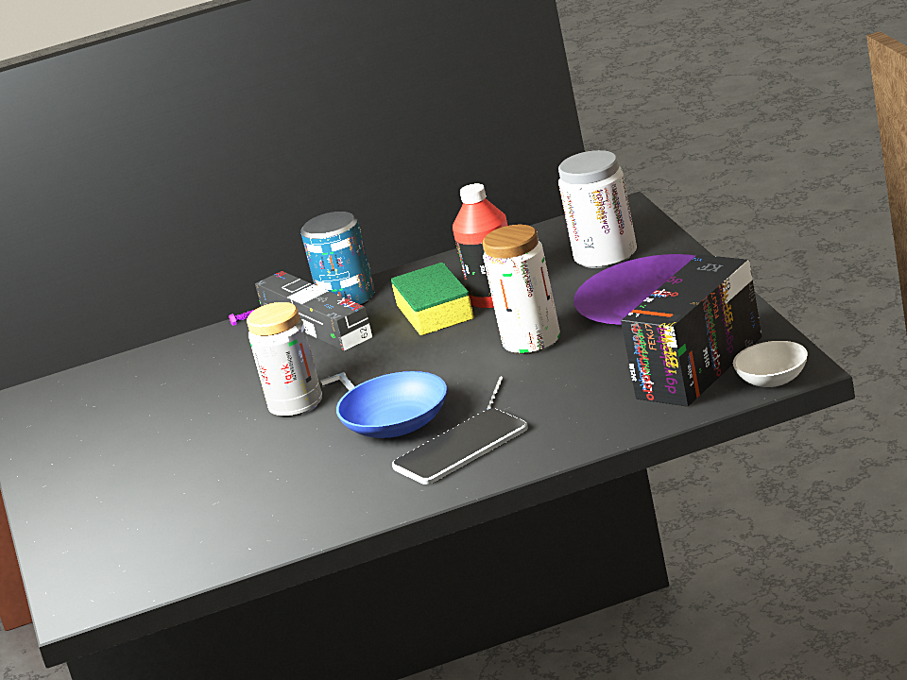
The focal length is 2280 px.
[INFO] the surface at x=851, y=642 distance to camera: 11 ft.
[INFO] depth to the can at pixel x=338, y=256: 9 ft.
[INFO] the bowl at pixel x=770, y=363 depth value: 8 ft.
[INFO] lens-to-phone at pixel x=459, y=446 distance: 8 ft.
